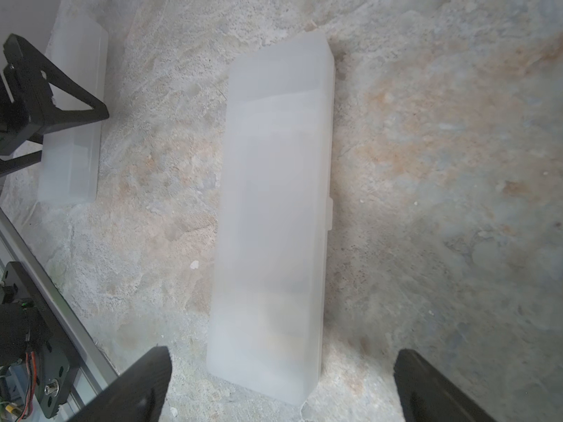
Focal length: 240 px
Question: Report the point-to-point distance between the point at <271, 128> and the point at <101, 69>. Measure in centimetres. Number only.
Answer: 28.7

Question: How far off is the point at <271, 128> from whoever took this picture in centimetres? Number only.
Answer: 15.3

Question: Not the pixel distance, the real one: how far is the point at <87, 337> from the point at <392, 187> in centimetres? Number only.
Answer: 33.4

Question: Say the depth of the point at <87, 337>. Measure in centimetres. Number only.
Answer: 25.7

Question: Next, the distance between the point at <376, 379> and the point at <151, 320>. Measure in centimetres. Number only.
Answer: 19.2

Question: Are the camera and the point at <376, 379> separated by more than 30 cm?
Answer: nope

